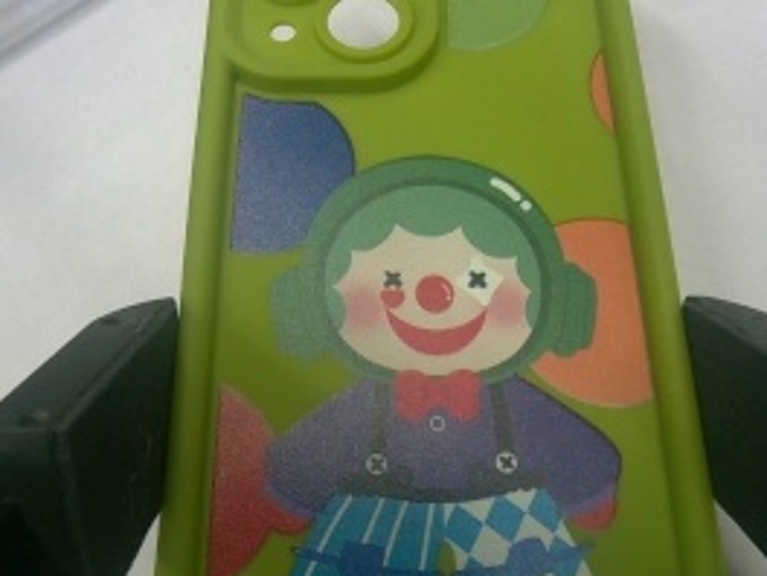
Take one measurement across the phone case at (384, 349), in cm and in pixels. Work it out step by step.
Physical size ~ 6.7 cm
Edge pixels: (181, 349), (684, 349)
Size in pixels = 684 - 181 = 503 px
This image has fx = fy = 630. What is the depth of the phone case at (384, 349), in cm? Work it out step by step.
Depth = focal length * physical size / size in pixels = 630 * 6.7 / 503 = 8.4 cm
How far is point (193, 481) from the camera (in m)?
0.079
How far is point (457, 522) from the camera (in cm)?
7.7
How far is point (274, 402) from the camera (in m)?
0.082
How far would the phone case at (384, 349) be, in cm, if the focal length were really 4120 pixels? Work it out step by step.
Depth = focal length * physical size / size in pixels = 4120 * 6.7 / 503 = 54.9 cm
